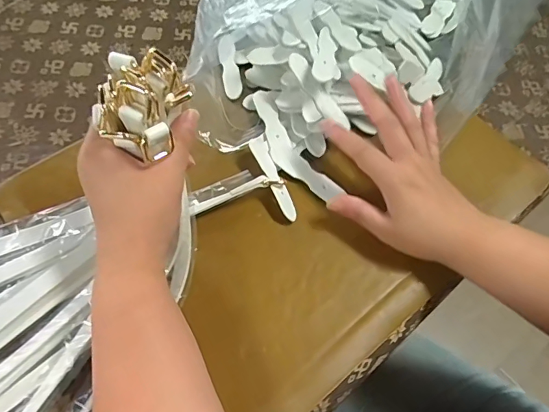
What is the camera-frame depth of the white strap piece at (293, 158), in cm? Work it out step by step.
Edges: (253, 96), (330, 199)
True size parallel to the image plane: about 12.5 cm
Apparent size = sqrt((330 - 253)^2 + (199 - 96)^2) = 129 px
Focal length: about 450 px
Distance from the camera = focal length * true size / apparent size = 450 * 12.5 / 129 = 43.6 cm
